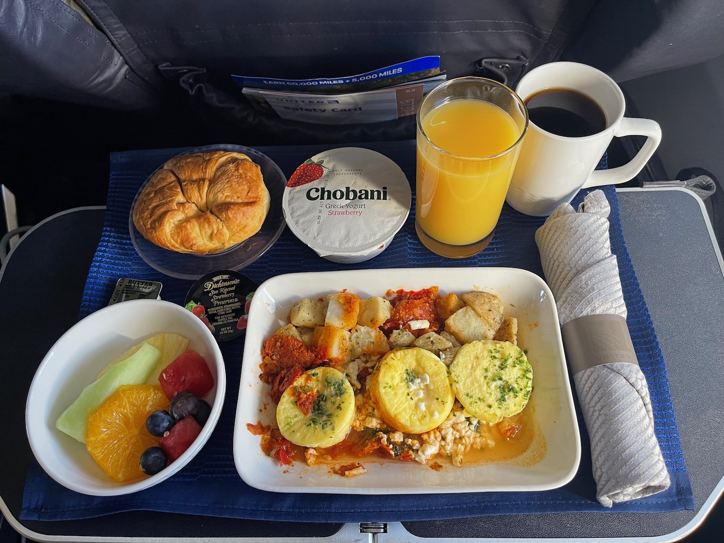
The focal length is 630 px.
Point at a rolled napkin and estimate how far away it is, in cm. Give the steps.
Location: (601, 349)
Endpoints: (566, 203), (633, 499)
Span in pixels = sqrt((633 - 566)^2 + (499 - 203)^2) = 303 px
Real span: about 19.5 cm
Depth = focal length * real span / span in pixels = 630 * 19.5 / 303 = 40.5 cm
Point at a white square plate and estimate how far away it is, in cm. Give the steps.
Location: (410, 473)
Endpoints: (240, 389), (570, 383)
Span in pixels = sqrt((570 - 240)^2 + (389 - 383)^2) = 330 px
Real span: about 20.8 cm
Depth = focal length * real span / span in pixels = 630 * 20.8 / 330 = 39.7 cm
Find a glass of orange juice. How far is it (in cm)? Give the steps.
Location: (466, 162)
Endpoints: (448, 256), (481, 78)
Span in pixels = sqrt((481 - 448)^2 + (256 - 78)^2) = 181 px
Real span: about 11.7 cm
Depth = focal length * real span / span in pixels = 630 * 11.7 / 181 = 40.7 cm
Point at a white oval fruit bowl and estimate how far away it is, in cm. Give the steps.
Location: (83, 372)
Endpoints: (40, 463), (182, 307)
Span in pixels = sqrt((182 - 40)^2 + (463 - 307)^2) = 211 px
Real span: about 13.7 cm
Depth = focal length * real span / span in pixels = 630 * 13.7 / 211 = 40.9 cm
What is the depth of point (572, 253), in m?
0.429
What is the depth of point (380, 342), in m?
0.419
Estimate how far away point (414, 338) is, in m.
0.419
